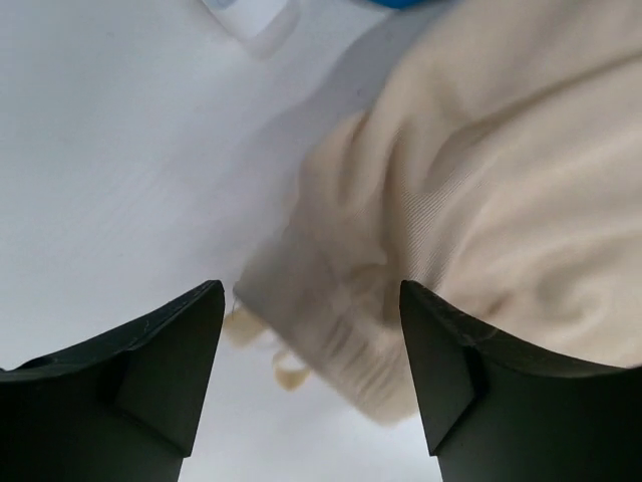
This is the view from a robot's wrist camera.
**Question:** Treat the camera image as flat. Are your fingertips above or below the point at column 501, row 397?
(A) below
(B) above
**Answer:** B

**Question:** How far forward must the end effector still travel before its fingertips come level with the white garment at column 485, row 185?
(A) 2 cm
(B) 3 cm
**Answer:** B

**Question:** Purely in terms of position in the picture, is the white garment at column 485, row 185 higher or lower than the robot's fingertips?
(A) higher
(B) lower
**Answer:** A

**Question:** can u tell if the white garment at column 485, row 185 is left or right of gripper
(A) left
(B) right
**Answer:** B

